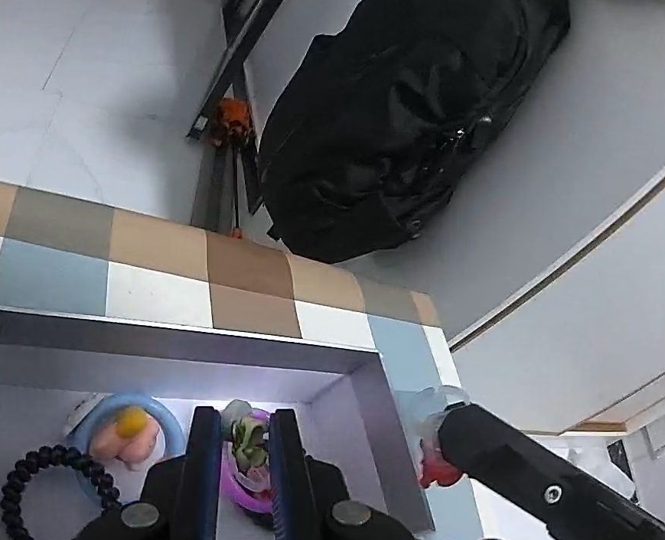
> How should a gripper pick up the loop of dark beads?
Pinch one section of the beads gently and lift slowly so the string isn't overstretched.
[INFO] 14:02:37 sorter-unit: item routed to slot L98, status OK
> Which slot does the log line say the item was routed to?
The item was routed to slot L98.
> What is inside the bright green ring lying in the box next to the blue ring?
The ring is purple, not green; it holds a small succulent-like item.
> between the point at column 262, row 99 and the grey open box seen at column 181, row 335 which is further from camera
the point at column 262, row 99
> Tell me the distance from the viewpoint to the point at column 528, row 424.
96.2 cm
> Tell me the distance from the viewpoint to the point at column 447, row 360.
38.8 cm
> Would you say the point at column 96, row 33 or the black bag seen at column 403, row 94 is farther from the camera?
the point at column 96, row 33
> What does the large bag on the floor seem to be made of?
It seems to be made of a soft woven fabric, perhaps nylon or polyester.
